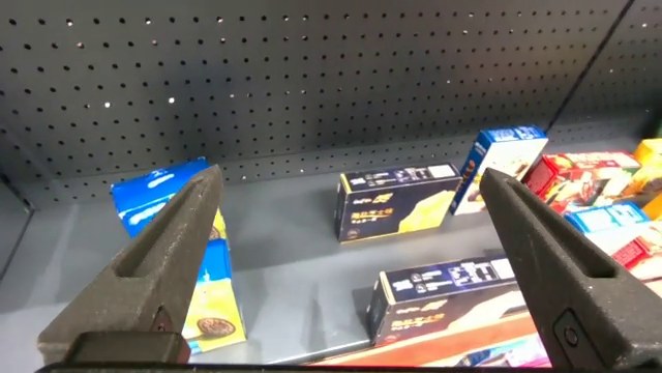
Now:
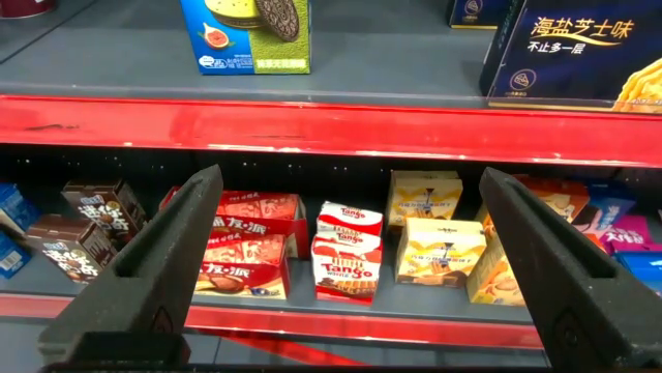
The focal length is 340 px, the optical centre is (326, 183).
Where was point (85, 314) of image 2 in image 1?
on the gripper
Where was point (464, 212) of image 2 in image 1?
hidden
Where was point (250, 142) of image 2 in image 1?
out of view
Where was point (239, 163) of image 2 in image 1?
hidden
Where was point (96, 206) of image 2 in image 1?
out of view
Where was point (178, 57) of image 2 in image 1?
hidden
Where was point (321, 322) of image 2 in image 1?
out of view
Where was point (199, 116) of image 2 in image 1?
out of view
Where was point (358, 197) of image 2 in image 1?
hidden
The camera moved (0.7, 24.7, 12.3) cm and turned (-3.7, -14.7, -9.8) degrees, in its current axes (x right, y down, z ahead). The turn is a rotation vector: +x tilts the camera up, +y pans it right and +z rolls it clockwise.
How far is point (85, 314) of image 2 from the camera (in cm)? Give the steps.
Match in image 1: it moves with the camera, so can't triangulate
Depth ≈ 6.7 cm
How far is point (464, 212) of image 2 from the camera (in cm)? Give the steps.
Match in image 1: hidden, so can't triangulate
Depth ≈ 68.6 cm
